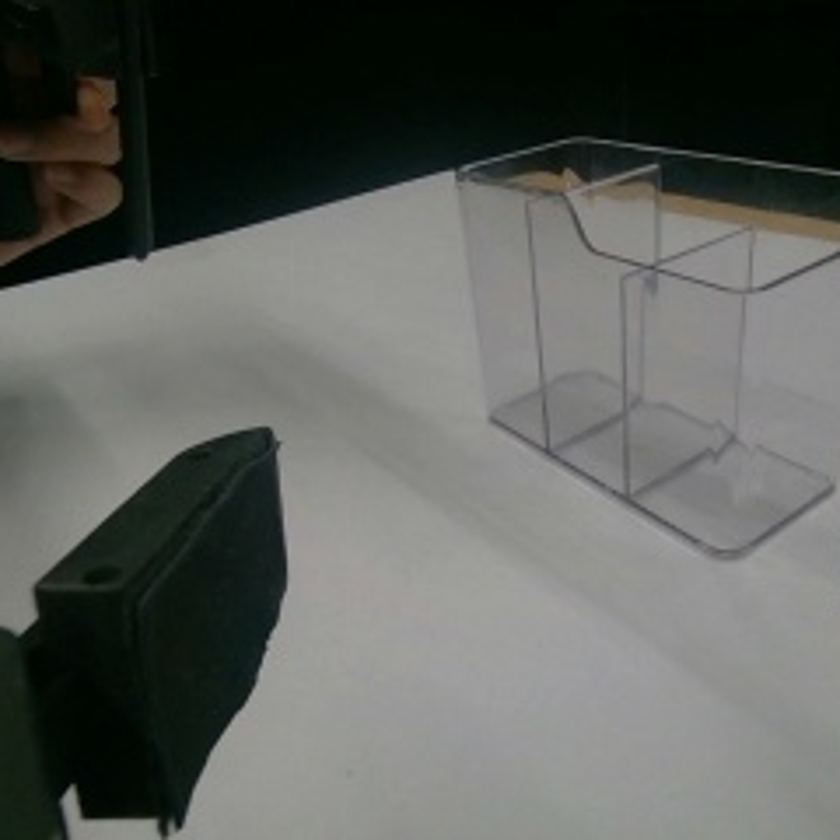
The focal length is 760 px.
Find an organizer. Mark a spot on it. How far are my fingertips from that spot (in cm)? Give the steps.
Where the fingertips would meet: pixel (558, 478), depth: about 11.2 cm
Organizer: pixel (726, 372), depth: about 19.7 cm
Forward = object depth - fingertip depth = 19.7 - 11.2 = 8.5 cm
Right of the fingertips: about 5.0 cm
Down from the fingertips: about -2.1 cm
Total distance = sqrt(forward^2 + right^2 + down^2) = sqrt(8.5^2 + 5.0^2 + (-2.1)^2) = 10.1 cm
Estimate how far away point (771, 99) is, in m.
1.509
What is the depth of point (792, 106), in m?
1.500
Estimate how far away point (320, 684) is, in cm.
20.1
